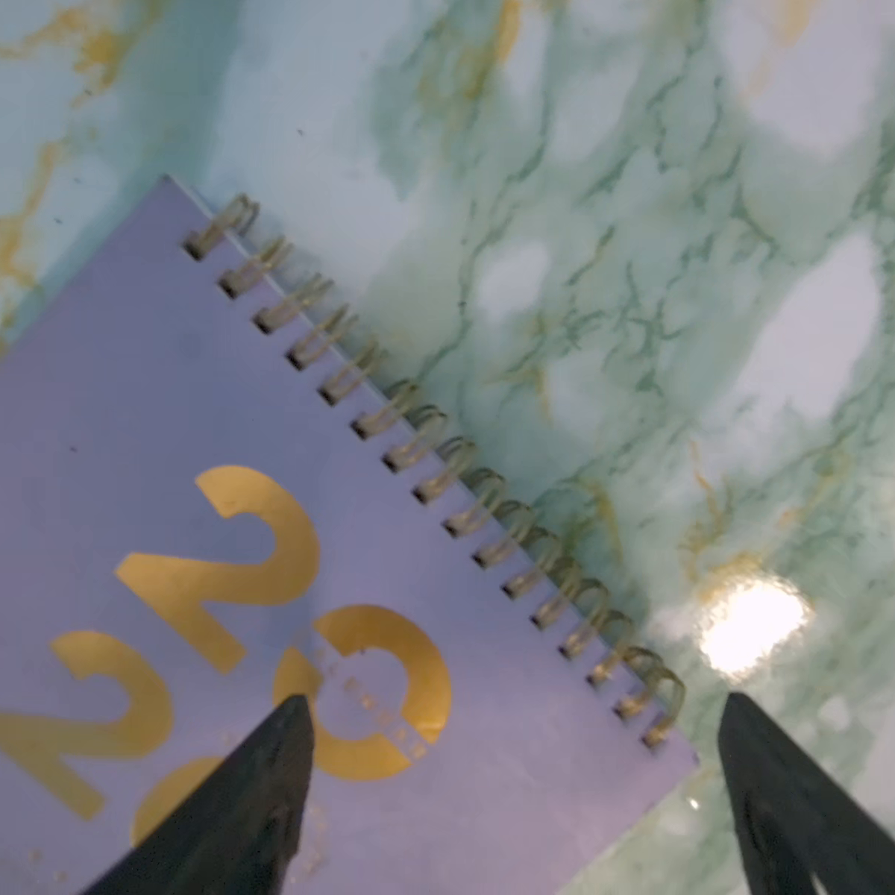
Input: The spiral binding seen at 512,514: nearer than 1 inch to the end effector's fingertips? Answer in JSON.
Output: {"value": false}
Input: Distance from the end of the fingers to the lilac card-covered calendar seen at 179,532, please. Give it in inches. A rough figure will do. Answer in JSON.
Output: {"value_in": 3}
